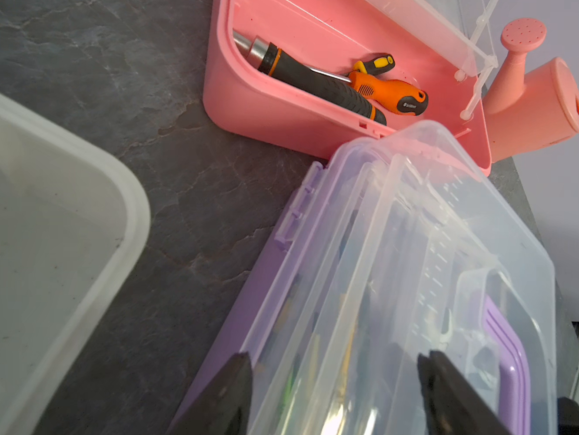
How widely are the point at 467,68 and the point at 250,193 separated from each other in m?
0.234

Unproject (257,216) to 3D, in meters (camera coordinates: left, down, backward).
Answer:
(0.021, -0.001, -0.214)

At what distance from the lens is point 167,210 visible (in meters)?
0.188

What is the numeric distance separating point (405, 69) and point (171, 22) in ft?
0.801

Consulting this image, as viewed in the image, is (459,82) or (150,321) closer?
(150,321)

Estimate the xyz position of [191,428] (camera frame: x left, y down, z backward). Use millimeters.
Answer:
(21, 43, -70)

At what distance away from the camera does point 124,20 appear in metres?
0.196

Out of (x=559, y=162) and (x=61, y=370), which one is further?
(x=559, y=162)

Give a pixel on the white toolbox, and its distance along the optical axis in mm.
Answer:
[24, 241], 153 mm

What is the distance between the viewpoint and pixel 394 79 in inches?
11.17

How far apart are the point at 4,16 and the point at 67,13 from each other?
1.05 inches

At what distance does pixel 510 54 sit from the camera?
0.293 metres

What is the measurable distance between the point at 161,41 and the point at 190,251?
0.133m

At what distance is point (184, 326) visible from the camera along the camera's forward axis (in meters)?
0.181

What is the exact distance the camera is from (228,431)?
0.083 meters

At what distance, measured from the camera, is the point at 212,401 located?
0.078m

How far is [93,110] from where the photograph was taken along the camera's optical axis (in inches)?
7.08

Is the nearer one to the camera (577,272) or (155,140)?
(155,140)

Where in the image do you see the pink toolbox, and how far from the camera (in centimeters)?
(272, 119), 18.5 centimeters
